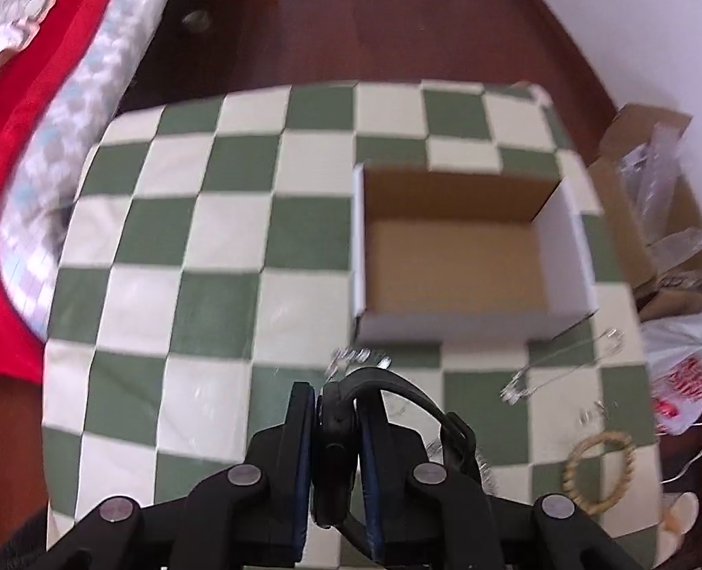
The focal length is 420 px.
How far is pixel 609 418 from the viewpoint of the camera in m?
0.305

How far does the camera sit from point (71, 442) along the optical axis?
11.24 inches

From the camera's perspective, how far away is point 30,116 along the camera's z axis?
0.381 metres

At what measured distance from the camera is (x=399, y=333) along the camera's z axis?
31.0cm

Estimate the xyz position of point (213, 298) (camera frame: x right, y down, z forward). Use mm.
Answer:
(-116, 11, 340)

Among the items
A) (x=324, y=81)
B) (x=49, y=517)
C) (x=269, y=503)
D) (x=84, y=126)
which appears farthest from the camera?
(x=324, y=81)

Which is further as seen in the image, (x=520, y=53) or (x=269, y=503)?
(x=520, y=53)

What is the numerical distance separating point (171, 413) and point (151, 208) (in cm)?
20.0

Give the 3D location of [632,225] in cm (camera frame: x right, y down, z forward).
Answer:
(54.7, -11.4, 66.9)

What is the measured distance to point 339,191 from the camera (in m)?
0.383

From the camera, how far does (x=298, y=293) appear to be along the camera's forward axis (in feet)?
1.126

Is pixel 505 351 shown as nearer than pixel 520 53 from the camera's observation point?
Yes

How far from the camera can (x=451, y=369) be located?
1.057 ft

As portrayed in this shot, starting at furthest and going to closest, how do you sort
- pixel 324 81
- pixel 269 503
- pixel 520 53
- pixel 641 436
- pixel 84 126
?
pixel 520 53
pixel 324 81
pixel 84 126
pixel 641 436
pixel 269 503

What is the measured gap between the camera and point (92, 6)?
49.3cm

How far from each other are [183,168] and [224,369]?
0.702 ft

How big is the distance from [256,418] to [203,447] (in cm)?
5.0

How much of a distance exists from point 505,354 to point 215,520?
30.6cm

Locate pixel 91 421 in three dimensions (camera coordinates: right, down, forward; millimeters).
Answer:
(-221, 118, 294)

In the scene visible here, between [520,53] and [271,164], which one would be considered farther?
[520,53]

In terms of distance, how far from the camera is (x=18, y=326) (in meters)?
0.372

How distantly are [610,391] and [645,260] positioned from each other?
1.573ft

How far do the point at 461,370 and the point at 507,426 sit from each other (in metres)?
0.060
